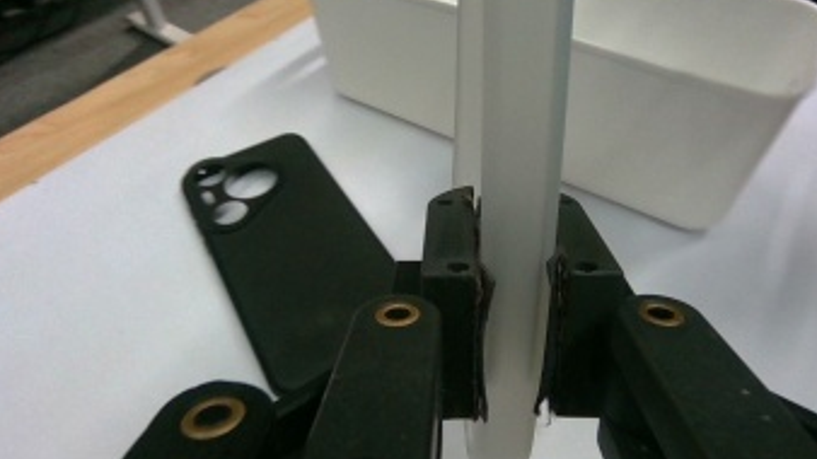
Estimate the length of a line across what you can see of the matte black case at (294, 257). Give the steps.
True size ~ 7.7 cm
Opposite edges: (225, 289), (368, 224)
Size in the image = sqrt((368 - 225)**2 + (289 - 224)**2) = 157 px
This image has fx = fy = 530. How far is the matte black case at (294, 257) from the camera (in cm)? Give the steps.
Distance from the camera = focal length * true size / size in the image = 530 * 7.7 / 157 = 26.0 cm
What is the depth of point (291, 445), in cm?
6.4
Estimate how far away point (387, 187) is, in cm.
31.0
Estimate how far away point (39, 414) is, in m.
0.222
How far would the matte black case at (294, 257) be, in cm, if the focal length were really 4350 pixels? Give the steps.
Distance from the camera = focal length * true size / size in the image = 4350 * 7.7 / 157 = 213.3 cm
